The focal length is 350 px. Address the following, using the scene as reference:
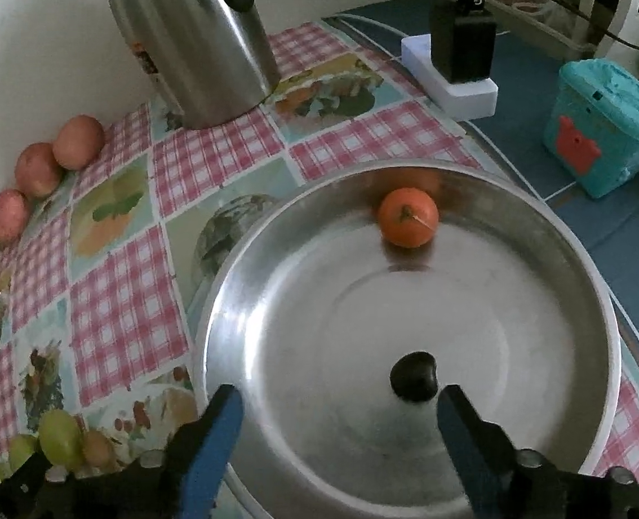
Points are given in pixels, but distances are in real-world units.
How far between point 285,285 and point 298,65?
27.6 cm

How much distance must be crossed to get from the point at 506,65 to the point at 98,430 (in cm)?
51.3

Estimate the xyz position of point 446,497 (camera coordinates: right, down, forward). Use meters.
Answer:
(0.068, 0.126, 0.145)

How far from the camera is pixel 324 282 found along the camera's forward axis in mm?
219

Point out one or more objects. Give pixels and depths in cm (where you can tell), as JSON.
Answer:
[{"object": "dark plum", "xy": [413, 375], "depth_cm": 16.3}, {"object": "tangerine", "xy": [408, 217], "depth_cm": 19.4}, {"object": "round steel dish", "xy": [553, 455]}, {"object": "white block", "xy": [472, 99], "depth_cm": 24.7}, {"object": "teal box", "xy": [604, 125], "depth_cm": 15.7}]

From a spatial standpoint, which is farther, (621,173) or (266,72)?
(266,72)

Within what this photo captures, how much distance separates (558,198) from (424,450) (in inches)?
8.00

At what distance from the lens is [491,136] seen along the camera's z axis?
0.25 metres

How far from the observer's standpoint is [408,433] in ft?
0.55

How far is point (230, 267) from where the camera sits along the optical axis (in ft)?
0.66

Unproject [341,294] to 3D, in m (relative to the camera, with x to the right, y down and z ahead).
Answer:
(0.013, 0.022, 0.214)

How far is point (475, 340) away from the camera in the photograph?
0.601ft

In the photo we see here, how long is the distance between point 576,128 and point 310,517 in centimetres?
30.1

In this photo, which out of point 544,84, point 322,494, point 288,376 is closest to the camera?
point 322,494

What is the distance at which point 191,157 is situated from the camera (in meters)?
0.31

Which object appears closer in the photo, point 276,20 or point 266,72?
point 266,72

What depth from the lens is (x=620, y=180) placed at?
0.590 feet

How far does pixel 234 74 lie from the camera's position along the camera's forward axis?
0.963 ft
